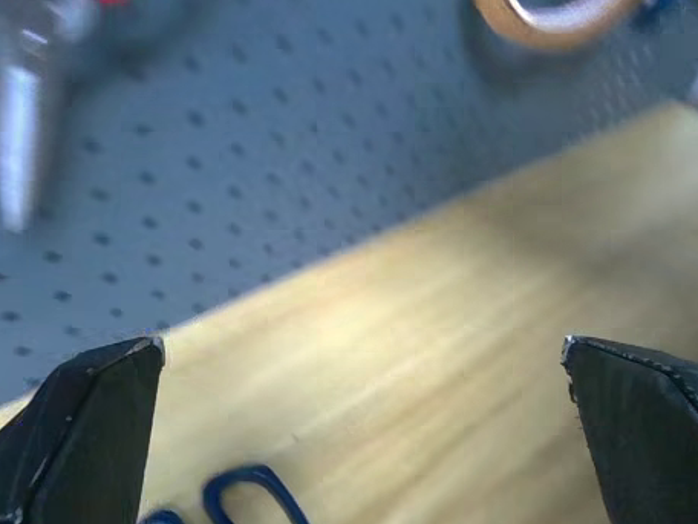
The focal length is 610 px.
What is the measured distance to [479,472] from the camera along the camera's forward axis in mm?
307

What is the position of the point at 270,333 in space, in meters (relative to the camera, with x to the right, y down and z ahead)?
(-0.047, 0.043, 0.357)

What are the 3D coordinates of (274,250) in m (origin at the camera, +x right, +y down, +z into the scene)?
(-0.045, -0.007, 0.369)

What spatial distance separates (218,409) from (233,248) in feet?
0.298

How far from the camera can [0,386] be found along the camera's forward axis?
0.954 feet

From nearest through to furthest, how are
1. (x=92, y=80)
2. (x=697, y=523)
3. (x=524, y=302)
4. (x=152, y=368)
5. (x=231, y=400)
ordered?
(x=697, y=523) → (x=152, y=368) → (x=92, y=80) → (x=231, y=400) → (x=524, y=302)

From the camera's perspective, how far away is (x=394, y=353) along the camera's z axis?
0.360 meters

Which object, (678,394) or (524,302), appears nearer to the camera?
(678,394)

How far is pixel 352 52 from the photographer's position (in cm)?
31.5

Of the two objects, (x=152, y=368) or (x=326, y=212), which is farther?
(x=326, y=212)

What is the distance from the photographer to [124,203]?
0.898ft

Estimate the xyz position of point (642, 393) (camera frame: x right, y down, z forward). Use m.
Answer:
(0.041, 0.019, 0.085)

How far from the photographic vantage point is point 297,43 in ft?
0.941

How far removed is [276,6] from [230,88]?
0.040 meters

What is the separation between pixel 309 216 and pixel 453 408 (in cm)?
14.2

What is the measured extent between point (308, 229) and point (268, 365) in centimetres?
9.1

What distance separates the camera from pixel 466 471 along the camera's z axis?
0.307 metres

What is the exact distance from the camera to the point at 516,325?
1.274 feet

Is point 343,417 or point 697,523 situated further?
point 343,417

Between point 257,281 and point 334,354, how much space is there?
67mm

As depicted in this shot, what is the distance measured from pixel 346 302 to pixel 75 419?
0.317m

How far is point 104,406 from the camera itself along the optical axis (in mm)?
76

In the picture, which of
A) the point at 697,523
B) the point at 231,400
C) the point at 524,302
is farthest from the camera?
the point at 524,302
